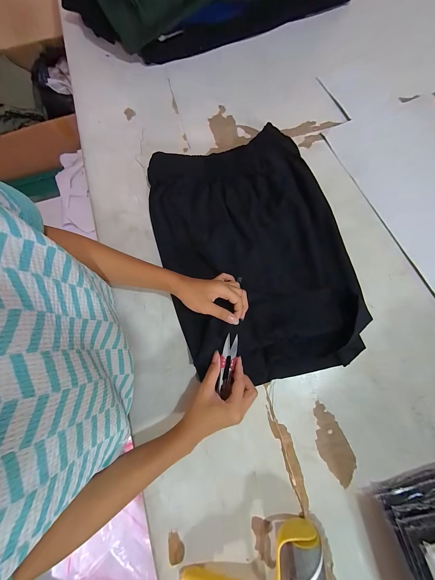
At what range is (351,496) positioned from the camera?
1.024ft

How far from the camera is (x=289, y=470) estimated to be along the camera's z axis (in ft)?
1.05

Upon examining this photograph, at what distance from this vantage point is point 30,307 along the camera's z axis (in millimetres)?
162

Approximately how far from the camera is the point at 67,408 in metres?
0.18

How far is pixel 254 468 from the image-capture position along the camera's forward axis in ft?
1.04

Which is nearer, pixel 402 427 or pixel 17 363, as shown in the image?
pixel 17 363

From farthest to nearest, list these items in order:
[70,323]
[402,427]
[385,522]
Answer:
[402,427], [385,522], [70,323]

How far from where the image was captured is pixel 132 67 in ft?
1.73

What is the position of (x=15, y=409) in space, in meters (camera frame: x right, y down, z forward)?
(-0.136, 0.080, 0.147)

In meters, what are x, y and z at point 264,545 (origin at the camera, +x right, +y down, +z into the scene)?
(0.064, 0.349, 0.299)

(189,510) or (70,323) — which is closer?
(70,323)

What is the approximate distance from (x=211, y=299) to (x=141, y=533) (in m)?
0.52

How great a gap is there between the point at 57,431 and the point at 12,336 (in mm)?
81

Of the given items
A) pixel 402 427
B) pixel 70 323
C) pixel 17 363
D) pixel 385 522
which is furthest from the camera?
pixel 402 427

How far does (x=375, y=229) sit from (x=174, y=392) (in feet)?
1.50

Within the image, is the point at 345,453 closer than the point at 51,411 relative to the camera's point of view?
No

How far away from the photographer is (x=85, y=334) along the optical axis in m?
0.22

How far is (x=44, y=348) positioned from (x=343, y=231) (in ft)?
1.50

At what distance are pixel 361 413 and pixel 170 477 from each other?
0.30m

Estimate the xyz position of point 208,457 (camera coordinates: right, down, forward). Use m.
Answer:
(-0.013, 0.247, 0.323)

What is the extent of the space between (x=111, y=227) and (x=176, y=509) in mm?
470

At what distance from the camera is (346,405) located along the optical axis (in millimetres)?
339

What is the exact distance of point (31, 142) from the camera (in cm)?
80.7
